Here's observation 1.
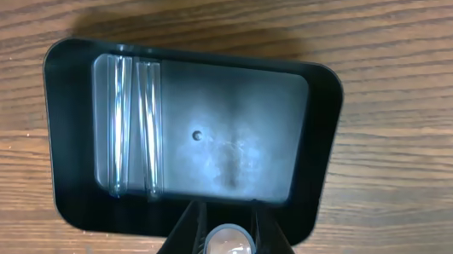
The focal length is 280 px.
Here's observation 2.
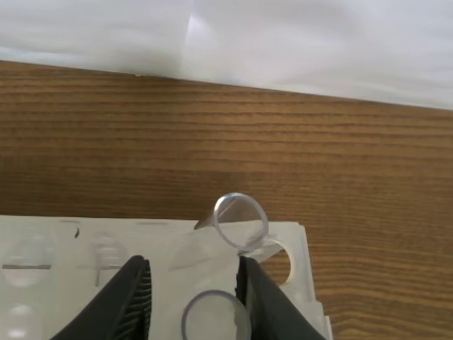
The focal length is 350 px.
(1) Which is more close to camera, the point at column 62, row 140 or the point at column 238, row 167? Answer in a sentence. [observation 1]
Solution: The point at column 62, row 140 is in front.
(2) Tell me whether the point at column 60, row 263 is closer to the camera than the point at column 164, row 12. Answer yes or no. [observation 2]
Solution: Yes
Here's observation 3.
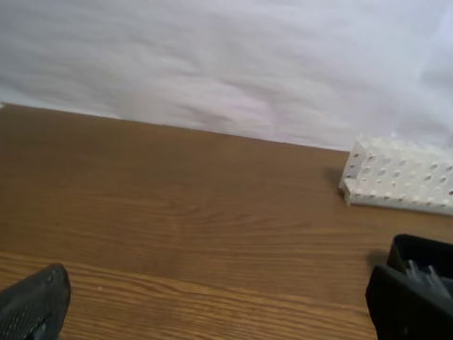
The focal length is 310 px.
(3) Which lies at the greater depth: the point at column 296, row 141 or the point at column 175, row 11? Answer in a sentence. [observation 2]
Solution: It's the point at column 296, row 141.
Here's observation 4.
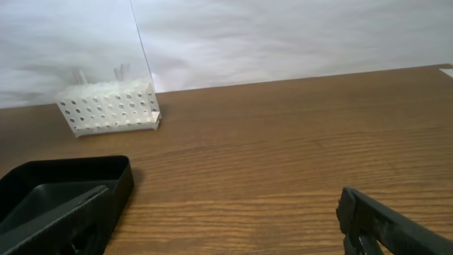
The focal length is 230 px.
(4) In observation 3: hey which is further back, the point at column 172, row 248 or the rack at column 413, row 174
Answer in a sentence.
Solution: It's the rack at column 413, row 174.
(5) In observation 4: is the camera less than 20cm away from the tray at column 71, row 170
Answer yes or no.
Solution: No
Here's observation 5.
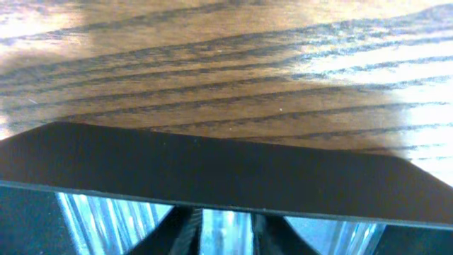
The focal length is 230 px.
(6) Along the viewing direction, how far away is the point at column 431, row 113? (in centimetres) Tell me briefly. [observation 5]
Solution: 9cm or so.
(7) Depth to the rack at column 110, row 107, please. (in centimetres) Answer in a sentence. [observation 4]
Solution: The camera is 45cm from the rack at column 110, row 107.
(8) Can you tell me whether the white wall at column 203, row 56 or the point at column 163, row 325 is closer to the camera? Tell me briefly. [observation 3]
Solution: Closer: the point at column 163, row 325
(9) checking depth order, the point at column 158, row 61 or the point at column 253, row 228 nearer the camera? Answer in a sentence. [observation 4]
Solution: I'd say the point at column 253, row 228.
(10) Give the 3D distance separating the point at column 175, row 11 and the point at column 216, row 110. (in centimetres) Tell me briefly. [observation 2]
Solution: Best guess: 8cm.
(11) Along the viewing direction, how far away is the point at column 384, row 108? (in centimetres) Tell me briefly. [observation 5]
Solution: Somewhere near 9cm.
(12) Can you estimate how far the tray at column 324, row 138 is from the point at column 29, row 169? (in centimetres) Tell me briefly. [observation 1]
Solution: Somewhere around 24cm.
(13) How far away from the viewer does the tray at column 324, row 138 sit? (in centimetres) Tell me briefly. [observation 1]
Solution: Somewhere near 20cm.
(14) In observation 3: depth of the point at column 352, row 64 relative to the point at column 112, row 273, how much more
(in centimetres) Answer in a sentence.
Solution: It's 25cm deeper.
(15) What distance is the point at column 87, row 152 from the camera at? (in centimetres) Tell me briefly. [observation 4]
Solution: Close to 44cm.
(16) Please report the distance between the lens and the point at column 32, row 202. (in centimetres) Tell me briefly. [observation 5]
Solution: About 10cm from the camera.
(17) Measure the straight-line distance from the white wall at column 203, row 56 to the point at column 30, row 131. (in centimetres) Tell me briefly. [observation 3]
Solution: roughly 35cm
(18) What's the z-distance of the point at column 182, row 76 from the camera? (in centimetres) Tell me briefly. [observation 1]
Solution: Approximately 21cm.
